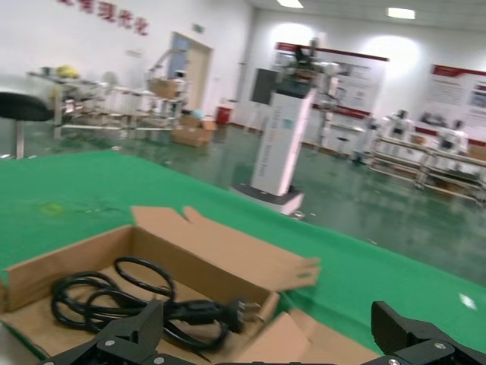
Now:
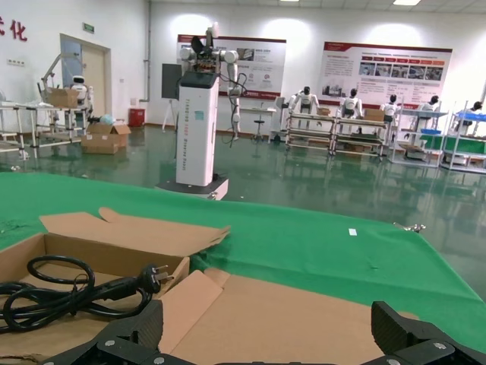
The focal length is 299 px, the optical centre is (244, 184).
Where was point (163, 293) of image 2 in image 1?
[248, 339]
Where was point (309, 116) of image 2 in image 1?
[399, 142]
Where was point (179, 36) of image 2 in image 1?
[278, 43]
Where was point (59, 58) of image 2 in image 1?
[168, 53]
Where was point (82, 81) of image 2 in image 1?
[182, 76]
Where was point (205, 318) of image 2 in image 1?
out of view
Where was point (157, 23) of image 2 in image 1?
[259, 30]
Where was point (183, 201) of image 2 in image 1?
[266, 215]
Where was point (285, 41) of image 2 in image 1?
[388, 59]
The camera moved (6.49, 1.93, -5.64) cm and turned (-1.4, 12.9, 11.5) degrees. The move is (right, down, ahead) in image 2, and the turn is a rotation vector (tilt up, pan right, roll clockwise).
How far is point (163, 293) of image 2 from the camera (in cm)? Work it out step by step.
Match in image 1: (248, 339)
Lens distortion: small
With the camera's turn undone = (248, 339) rotated by (1.4, -12.9, -11.5) degrees = (211, 334)
Parallax in x = 211 − 163 = 48 px
Pixels from centre = 211 − 244 = -33 px
Depth = (focal length × move right − pixels from centre × move ahead) / parallax = (299 × 6.49 − (-33) × (-5.64)) / 48 = (1940.51 − 186.12) / 48 = 1754.39 / 48 = 36.5 cm
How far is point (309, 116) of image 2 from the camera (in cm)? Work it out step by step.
Match in image 1: (399, 142)
Lens distortion: small
With the camera's turn undone = (399, 142) rotated by (1.4, -12.9, -11.5) degrees = (311, 117)
Parallax in x = 311 − 309 = 2 px, too small to triangulate
Depth ≈ 594.4 cm
